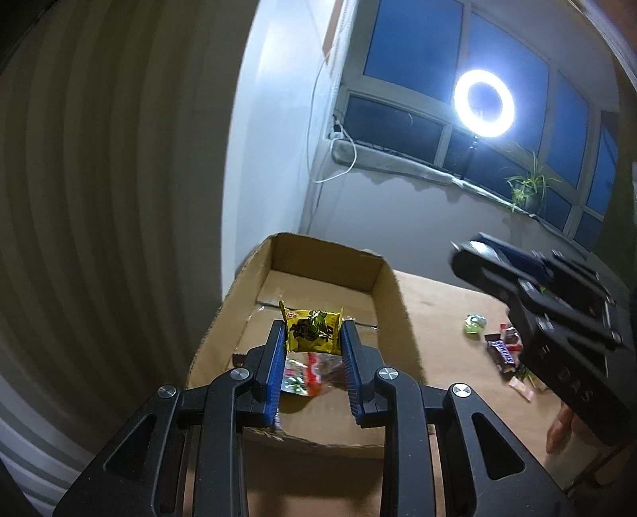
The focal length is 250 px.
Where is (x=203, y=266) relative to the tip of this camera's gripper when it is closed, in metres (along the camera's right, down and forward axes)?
(-0.086, -0.033, 0.048)

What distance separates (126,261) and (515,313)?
29.7 centimetres

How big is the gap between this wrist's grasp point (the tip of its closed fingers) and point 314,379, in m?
0.090

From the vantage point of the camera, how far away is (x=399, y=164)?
28.12 inches

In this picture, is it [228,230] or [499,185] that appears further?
[499,185]

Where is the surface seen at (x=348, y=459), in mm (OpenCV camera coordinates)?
(28, 157, 150)

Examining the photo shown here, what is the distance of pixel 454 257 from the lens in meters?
0.118

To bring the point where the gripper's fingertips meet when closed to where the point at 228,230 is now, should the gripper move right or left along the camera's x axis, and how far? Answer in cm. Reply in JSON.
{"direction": "left", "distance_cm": 6.4}

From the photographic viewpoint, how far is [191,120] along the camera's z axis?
0.407 ft

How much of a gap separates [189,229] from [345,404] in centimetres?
19.7

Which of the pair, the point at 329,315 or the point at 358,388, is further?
the point at 329,315

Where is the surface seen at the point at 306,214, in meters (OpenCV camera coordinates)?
(-0.024, -0.173, 0.822)

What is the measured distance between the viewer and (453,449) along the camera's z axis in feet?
0.152

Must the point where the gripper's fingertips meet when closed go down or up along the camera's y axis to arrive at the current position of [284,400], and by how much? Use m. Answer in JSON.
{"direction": "down", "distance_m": 0.082}

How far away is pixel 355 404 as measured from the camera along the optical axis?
6.9 centimetres

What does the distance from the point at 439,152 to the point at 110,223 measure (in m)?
1.679

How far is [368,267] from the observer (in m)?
0.338

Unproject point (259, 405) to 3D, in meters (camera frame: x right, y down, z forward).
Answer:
(-0.017, 0.045, 0.067)

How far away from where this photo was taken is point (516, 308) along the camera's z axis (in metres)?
0.076

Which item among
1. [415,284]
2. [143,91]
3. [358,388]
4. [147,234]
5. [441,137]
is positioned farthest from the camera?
[441,137]

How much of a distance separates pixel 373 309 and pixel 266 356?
25.1 centimetres

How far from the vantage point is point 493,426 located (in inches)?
1.76

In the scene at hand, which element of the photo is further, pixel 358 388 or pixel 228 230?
pixel 228 230

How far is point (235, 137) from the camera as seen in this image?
0.453ft

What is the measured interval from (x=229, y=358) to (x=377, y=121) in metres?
1.548

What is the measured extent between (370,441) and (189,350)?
0.214m

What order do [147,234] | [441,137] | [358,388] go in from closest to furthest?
1. [358,388]
2. [147,234]
3. [441,137]
